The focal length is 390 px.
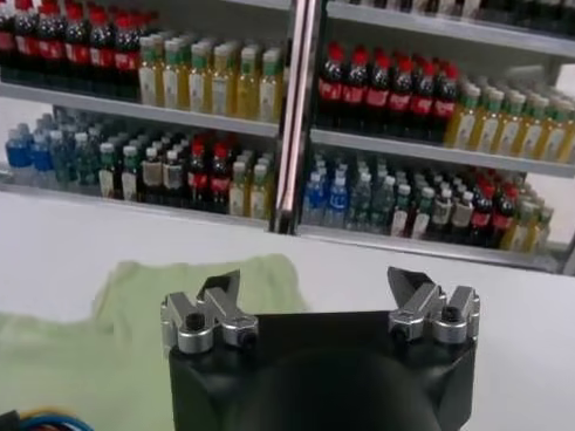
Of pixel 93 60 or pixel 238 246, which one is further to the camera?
pixel 93 60

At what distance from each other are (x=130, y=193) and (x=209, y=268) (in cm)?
108.1

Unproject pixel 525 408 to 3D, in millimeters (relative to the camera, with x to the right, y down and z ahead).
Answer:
(172, 140, 263)

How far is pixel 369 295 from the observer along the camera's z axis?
366 mm

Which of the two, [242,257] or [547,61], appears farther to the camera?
[547,61]

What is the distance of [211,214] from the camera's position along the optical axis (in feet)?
4.324

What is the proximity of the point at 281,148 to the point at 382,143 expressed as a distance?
0.310 m

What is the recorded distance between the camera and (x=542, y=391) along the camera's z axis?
27.7cm

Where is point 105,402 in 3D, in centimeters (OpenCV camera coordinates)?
(-11.1, 11.5, 24.8)

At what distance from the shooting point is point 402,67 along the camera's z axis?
1138mm

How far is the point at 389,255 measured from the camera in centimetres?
43.2

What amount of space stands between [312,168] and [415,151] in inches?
14.39

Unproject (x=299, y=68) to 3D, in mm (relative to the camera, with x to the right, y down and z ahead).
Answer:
(33, -392, 1040)

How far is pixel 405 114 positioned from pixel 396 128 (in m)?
0.051

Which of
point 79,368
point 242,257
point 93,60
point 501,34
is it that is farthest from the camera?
point 93,60

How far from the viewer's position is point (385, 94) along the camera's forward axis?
1.157 metres

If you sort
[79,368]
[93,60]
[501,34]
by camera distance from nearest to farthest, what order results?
[79,368] → [501,34] → [93,60]

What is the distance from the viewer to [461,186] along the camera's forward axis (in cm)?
128.9

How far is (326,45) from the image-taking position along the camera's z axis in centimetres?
113.3

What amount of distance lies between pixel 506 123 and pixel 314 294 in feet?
3.516

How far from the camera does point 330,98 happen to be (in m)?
1.177

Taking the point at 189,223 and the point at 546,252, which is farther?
the point at 546,252

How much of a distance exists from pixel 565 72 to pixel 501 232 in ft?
2.165
